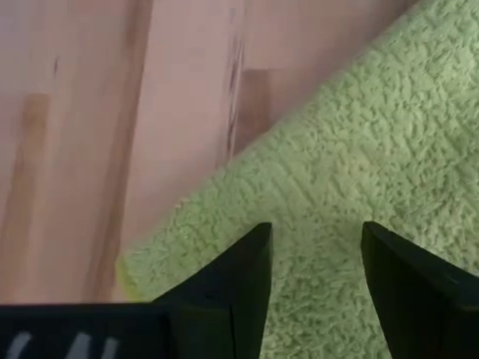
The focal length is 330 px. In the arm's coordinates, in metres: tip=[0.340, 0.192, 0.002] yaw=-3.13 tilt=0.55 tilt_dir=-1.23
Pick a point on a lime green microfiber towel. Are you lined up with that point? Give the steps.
Lime green microfiber towel: at (442, 144)
Going straight down, the gripper lands at: (317, 236)
Gap right in the image ≈ 0.041 m
Gap up in the image ≈ 0.031 m
Image right, in the arm's axes = (cos(yaw), sin(yaw)) = (cos(-3.13), sin(-3.13)) = (-1.000, -0.012)
Image up, in the arm's axes = (-sin(yaw), cos(yaw)) = (0.012, -1.000)
Move = gap right · image right + gap up · image up = 0.041 · (-1.000, -0.012) + 0.031 · (0.012, -1.000) = (-0.041, -0.031) m
Goal = tip + move = (0.340, 0.192) + (-0.041, -0.031) = (0.299, 0.161) m
Length of the move = √((-0.041)² + (-0.031)²) = 0.051 m
Lined up (within 0.02 m)? 0.051 ≥ 0.02, so no
